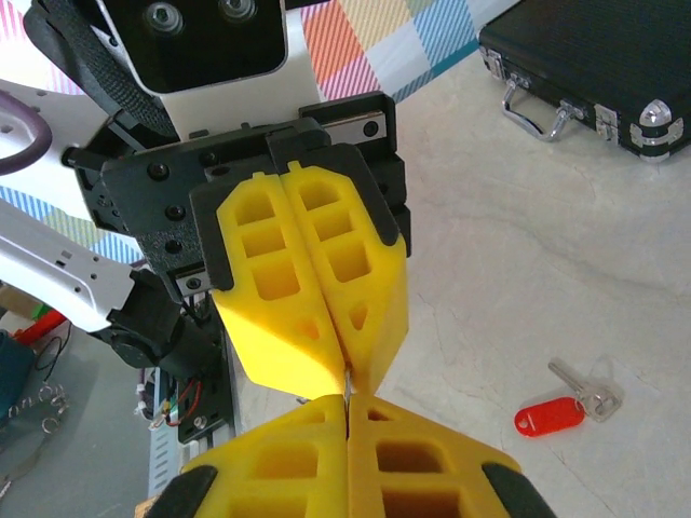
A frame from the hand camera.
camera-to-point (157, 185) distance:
13 centimetres
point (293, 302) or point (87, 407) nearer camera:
Point (293, 302)
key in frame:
1
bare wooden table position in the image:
Not in the image
